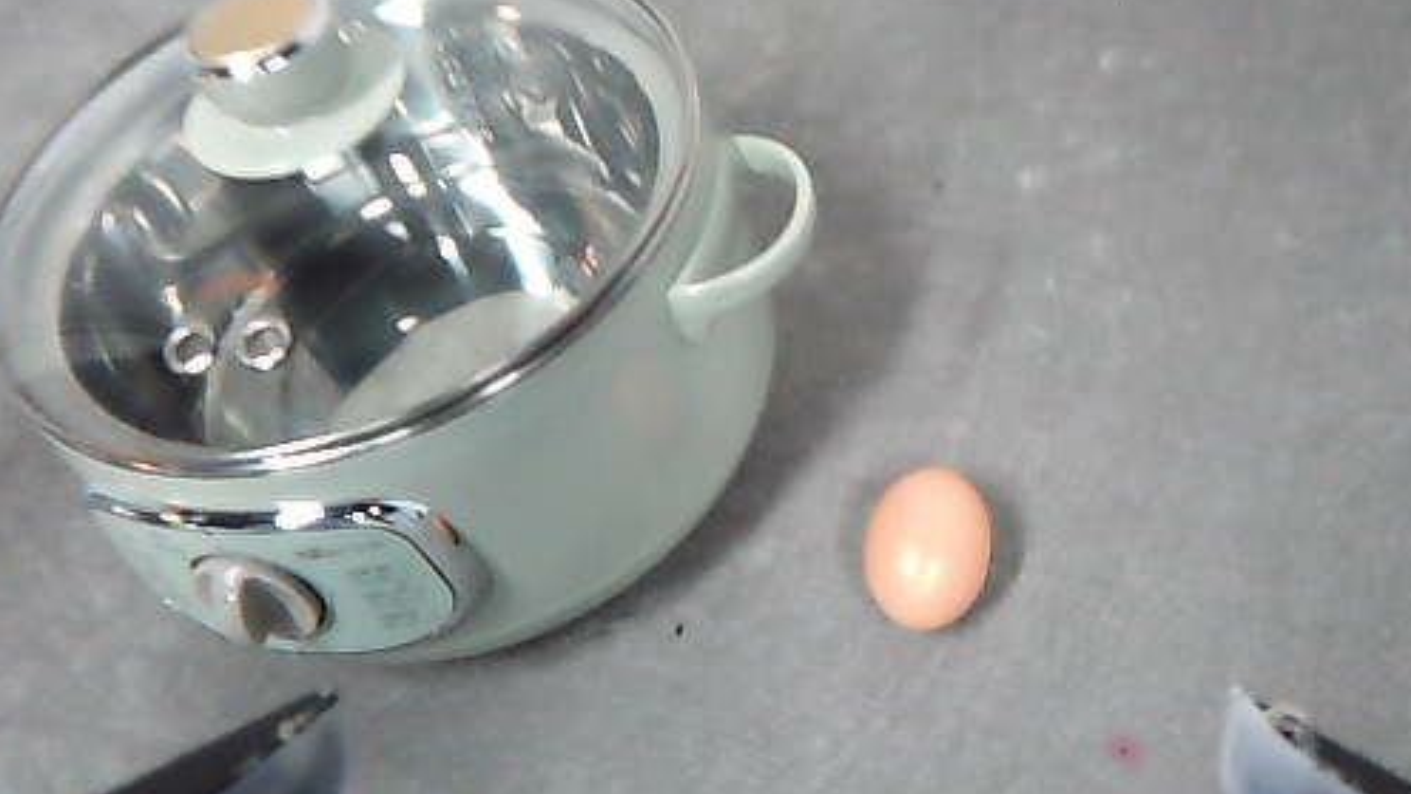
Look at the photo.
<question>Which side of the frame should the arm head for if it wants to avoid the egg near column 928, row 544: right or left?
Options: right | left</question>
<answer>left</answer>
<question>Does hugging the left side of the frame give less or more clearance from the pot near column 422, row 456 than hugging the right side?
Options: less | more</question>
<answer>less</answer>
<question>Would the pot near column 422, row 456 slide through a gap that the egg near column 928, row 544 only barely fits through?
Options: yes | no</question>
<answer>no</answer>
